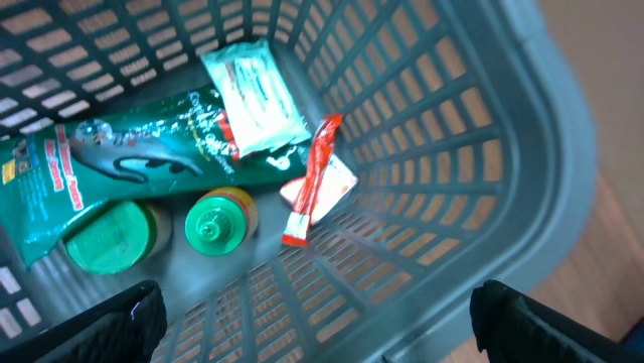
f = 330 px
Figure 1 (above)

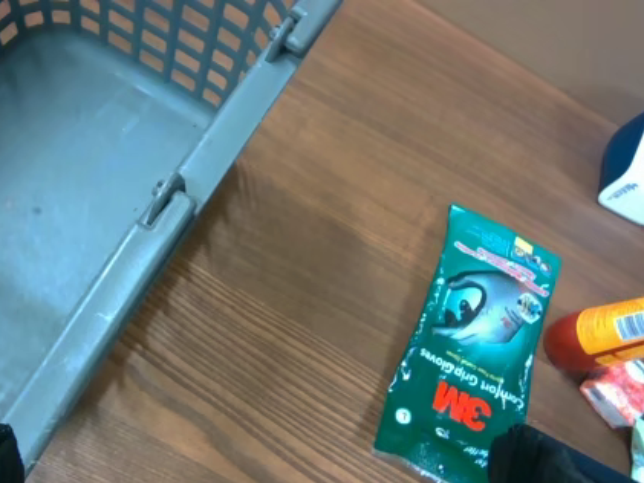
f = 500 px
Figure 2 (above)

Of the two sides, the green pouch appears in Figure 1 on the left.
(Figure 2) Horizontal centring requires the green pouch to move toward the left.
